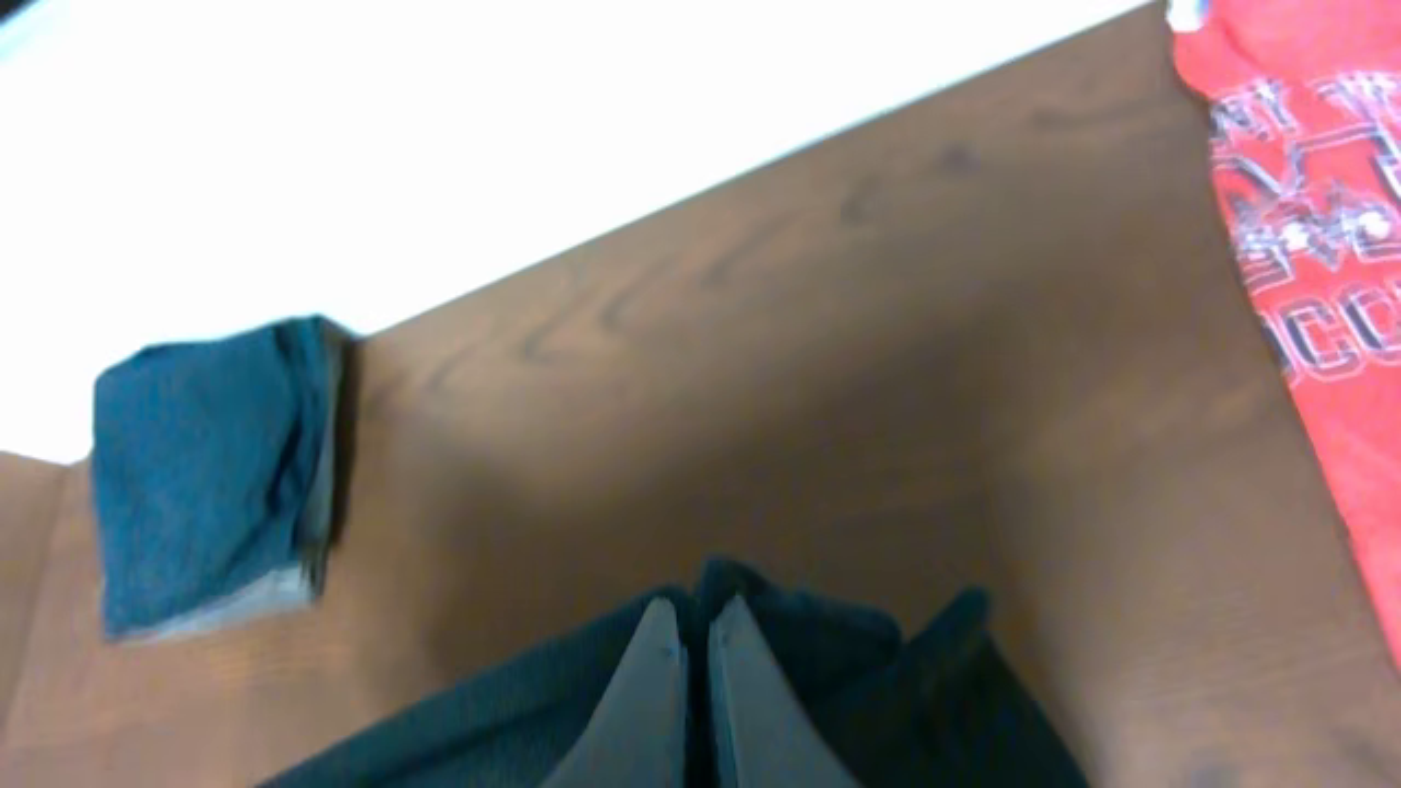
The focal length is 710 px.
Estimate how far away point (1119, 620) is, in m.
0.438
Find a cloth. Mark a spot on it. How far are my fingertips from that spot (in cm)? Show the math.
Where the fingertips would meet: pixel (692, 651), depth ≈ 9.5 cm
Cloth: pixel (211, 408), depth ≈ 72.2 cm
Forward = object depth - fingertip depth = 72.2 - 9.5 = 62.7 cm
Right of the fingertips ≈ -49.5 cm
Down from the fingertips ≈ -1.7 cm
Distance = √(forward² + right² + down²) = √(62.7² + (-49.5)² + (-1.7)²) = 79.9 cm
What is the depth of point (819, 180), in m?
0.636
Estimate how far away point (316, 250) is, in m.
0.655
